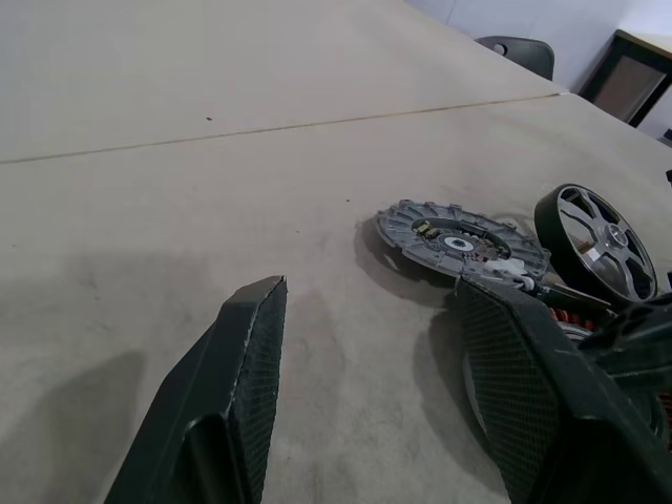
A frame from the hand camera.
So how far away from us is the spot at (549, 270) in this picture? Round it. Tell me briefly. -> It's 22 cm away.
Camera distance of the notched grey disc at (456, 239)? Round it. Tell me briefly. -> Its depth is about 22 cm.
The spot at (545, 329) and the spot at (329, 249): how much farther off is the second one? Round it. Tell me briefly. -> About 13 cm.
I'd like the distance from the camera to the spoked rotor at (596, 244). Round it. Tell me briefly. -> Somewhere near 22 cm.
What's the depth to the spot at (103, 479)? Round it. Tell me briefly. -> The depth is 11 cm.
